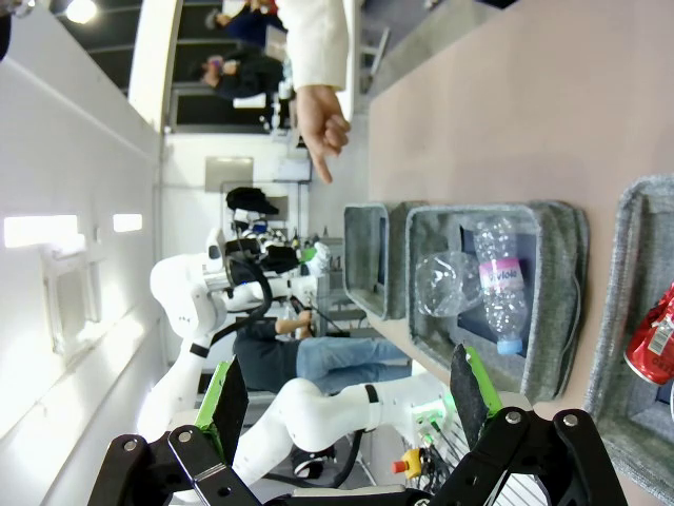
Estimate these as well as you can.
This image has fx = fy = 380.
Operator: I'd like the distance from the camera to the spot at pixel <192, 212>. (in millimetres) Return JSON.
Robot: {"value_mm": 5547}
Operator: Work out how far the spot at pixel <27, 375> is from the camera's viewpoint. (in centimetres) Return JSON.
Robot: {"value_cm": 174.2}
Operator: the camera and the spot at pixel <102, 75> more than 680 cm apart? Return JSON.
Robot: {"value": false}
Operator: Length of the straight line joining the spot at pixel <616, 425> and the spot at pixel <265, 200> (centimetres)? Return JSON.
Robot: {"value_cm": 530.4}
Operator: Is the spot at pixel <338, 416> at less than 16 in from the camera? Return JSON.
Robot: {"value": false}
